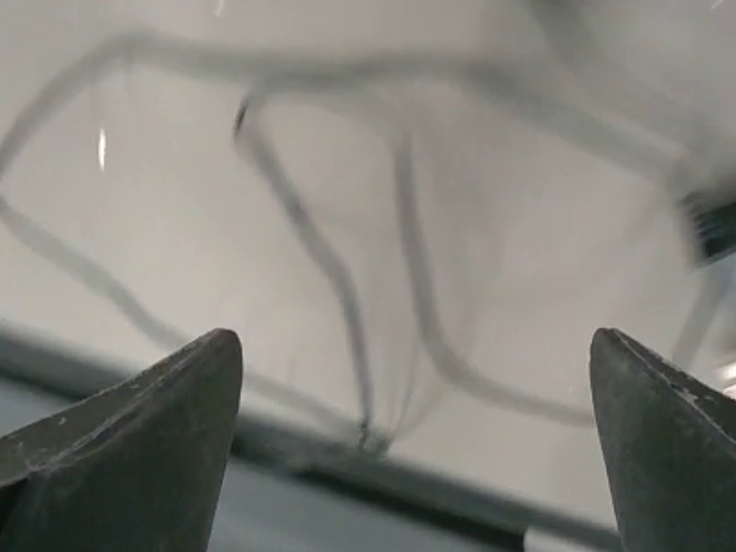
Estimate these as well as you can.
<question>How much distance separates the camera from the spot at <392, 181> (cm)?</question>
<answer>About 27.2 centimetres.</answer>
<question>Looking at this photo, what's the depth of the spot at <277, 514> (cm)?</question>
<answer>About 39.0 centimetres.</answer>
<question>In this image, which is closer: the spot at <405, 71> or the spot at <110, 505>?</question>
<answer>The spot at <110, 505>.</answer>
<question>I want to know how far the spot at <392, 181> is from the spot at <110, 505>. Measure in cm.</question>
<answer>About 19.7 centimetres.</answer>
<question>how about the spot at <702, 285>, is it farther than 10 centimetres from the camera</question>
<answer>Yep.</answer>
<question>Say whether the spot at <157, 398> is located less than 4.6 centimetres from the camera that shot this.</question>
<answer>Nope.</answer>
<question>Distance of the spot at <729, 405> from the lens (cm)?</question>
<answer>About 9.8 centimetres.</answer>
